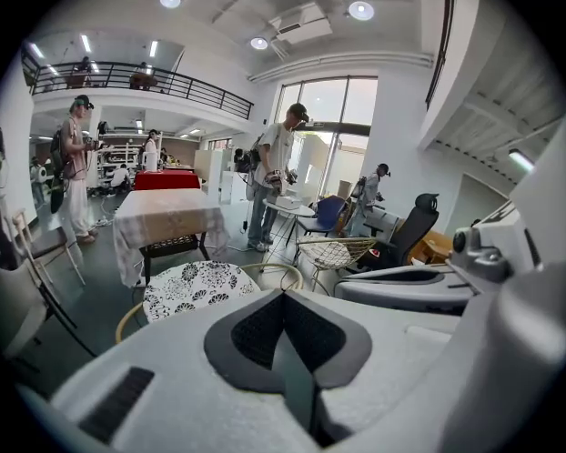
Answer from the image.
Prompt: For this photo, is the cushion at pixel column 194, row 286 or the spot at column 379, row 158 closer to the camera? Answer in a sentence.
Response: The cushion at pixel column 194, row 286 is closer.

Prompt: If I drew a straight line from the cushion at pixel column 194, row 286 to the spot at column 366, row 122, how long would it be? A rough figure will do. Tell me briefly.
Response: ~4.8 metres

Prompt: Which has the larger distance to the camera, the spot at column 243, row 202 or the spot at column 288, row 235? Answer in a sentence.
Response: I think the spot at column 243, row 202.

